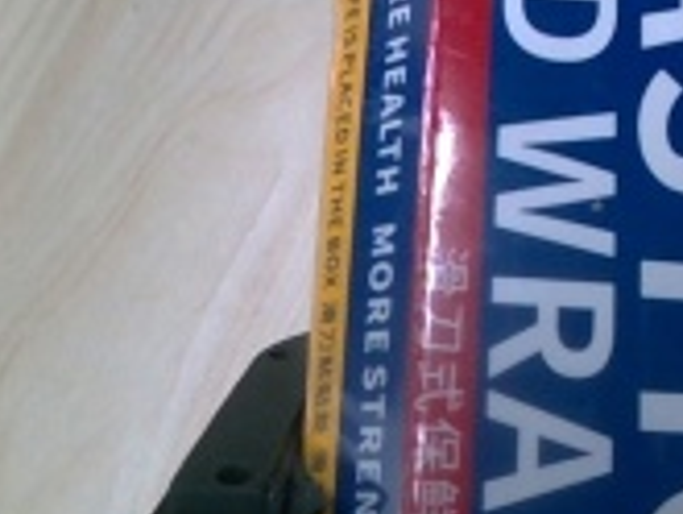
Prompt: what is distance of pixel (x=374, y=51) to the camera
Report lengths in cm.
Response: 8.5 cm

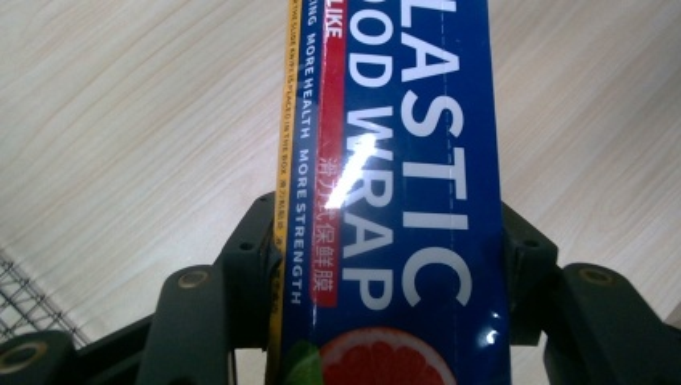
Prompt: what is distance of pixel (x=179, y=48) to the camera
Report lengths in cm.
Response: 21.8 cm

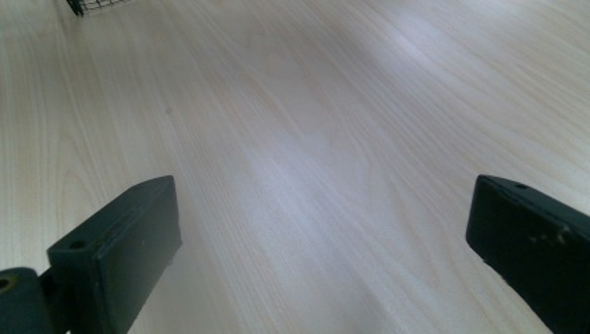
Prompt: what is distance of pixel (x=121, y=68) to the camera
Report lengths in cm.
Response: 26.3 cm

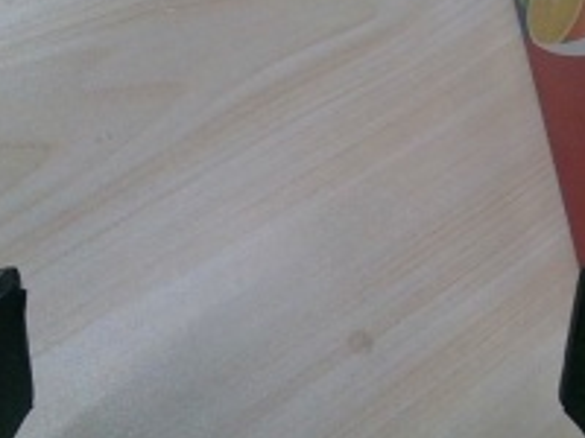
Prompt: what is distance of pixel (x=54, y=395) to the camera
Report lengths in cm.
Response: 13.0 cm

